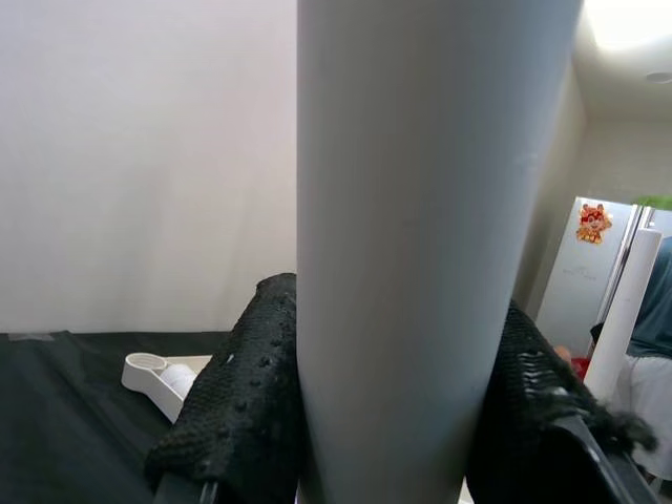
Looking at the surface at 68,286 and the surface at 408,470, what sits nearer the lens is the surface at 408,470.
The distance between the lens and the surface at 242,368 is 2.4 in.
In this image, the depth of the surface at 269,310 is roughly 2.9 in.
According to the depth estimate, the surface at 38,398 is 20.6 in from the camera.
